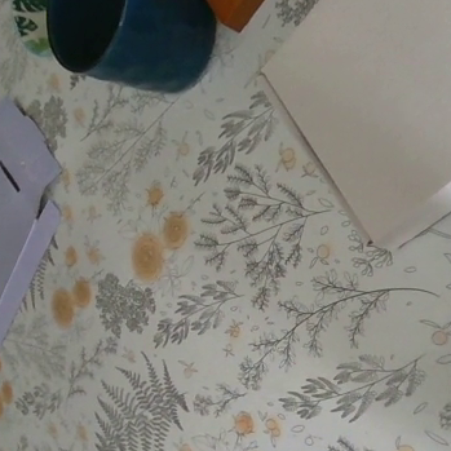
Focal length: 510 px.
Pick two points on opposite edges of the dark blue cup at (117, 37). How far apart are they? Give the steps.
Physical size ≈ 11.4 cm
Opposite edges: (49, 37), (213, 37)
Size in pixels = 213 - 49 = 164 px
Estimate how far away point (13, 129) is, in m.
0.542
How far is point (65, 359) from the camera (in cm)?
52.9
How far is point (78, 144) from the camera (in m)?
0.484
